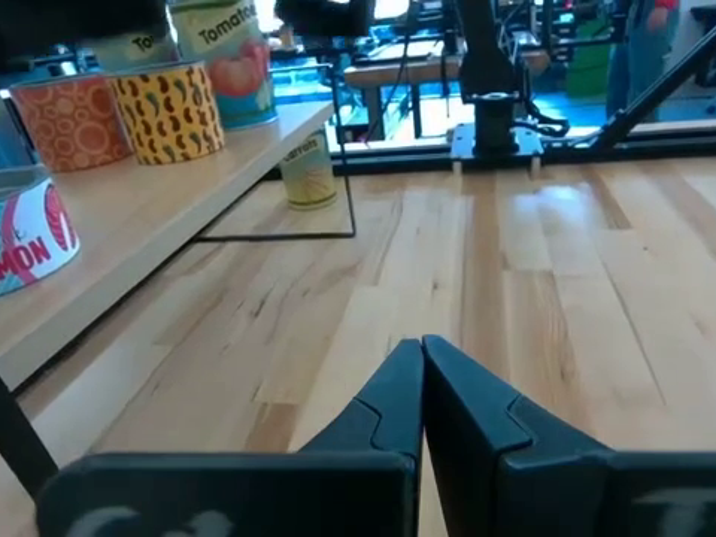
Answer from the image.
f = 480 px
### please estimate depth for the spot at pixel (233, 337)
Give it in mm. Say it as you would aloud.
Three hundred ninety-nine millimetres.

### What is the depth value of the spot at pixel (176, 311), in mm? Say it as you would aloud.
Four hundred forty-nine millimetres.

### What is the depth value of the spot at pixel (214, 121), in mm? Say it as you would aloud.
Three hundred thirty-seven millimetres.

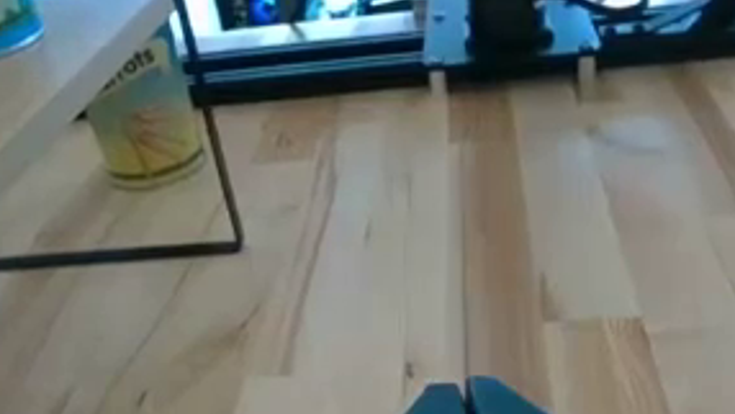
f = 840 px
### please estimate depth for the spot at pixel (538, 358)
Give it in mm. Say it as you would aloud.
Three hundred fifty-one millimetres.

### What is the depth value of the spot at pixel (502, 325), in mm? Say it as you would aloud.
Three hundred seventy-three millimetres.

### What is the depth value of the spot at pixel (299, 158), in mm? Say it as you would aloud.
Five hundred fifty-one millimetres.

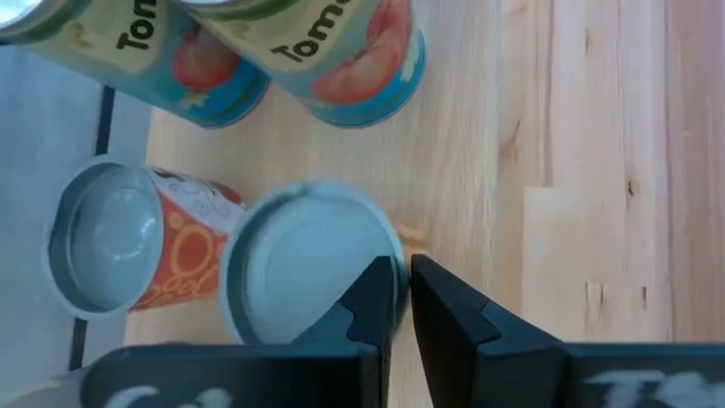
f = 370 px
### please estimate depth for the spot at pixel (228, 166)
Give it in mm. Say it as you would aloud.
Two hundred two millimetres.

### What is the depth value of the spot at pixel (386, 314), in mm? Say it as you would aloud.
Seventy millimetres.

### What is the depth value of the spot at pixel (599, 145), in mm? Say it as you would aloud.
Two hundred seventy-eight millimetres.

